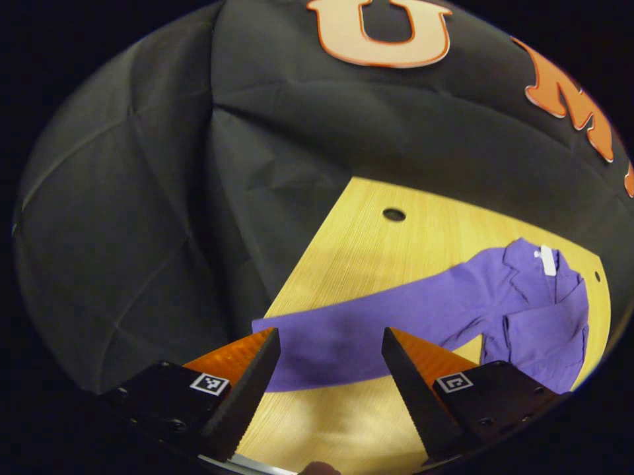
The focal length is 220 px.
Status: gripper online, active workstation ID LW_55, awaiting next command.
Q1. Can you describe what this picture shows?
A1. A gripper with two black and orange fingers is over a light wooden table where a purple garment lies partly folded, with black fabric and large orange-edged letters behind it.

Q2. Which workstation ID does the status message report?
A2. LW_55

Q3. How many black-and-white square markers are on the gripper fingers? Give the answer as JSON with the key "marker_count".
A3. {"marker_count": 2}

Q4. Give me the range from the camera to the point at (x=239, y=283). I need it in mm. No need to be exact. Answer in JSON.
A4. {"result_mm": 754}

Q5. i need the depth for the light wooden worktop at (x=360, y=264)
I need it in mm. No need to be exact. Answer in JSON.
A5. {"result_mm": 371}

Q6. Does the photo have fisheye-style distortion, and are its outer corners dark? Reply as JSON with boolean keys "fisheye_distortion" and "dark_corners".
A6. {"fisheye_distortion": true, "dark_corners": true}

